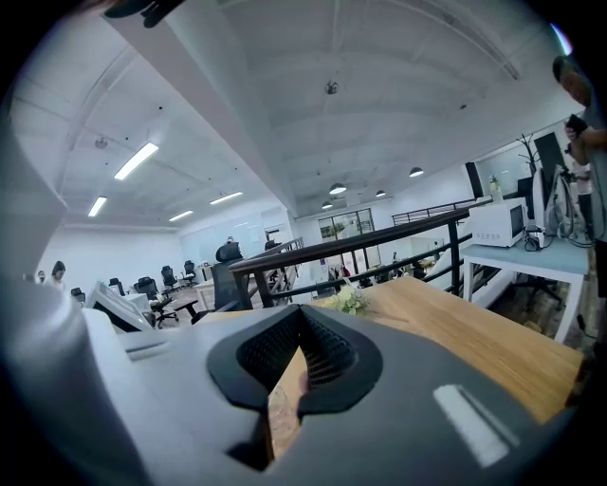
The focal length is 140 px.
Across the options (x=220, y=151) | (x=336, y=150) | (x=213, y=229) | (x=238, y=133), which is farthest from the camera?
(x=213, y=229)

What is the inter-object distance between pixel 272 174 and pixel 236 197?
3888mm

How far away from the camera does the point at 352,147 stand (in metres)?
4.227

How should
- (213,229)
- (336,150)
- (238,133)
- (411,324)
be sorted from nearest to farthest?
(411,324) < (238,133) < (336,150) < (213,229)

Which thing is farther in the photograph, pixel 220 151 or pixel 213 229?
pixel 213 229

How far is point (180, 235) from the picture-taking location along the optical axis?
5.393m

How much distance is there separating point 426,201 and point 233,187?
8153mm

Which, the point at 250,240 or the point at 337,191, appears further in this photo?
the point at 250,240

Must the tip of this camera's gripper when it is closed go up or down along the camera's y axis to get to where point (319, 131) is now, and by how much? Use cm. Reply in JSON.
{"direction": "up", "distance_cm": 293.7}

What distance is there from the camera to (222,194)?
537.1cm

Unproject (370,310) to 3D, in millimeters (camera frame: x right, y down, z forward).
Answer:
(263, 278, 492)

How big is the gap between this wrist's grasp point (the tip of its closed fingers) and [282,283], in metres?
2.043

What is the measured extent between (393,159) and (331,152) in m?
3.226

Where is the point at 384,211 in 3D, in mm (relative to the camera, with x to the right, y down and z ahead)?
(4206, -1437, 6687)

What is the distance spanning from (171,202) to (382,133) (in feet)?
27.206

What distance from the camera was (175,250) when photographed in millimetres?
5334

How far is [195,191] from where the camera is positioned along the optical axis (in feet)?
15.325

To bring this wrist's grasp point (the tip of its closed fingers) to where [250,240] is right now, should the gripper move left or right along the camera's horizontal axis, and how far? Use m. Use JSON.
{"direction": "left", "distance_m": 2.047}

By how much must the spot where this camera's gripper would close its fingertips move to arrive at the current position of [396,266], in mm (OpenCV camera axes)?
(622, 123, 720)

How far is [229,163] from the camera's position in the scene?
12.619ft

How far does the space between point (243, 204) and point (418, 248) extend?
9005mm

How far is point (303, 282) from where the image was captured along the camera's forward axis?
3.132 meters

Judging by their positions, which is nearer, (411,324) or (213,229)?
(411,324)

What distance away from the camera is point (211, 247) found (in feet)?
17.710

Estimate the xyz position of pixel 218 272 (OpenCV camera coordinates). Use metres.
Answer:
(-0.893, 0.359, 1.382)

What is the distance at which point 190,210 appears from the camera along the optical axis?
17.126 feet

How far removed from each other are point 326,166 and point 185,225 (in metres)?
6.646
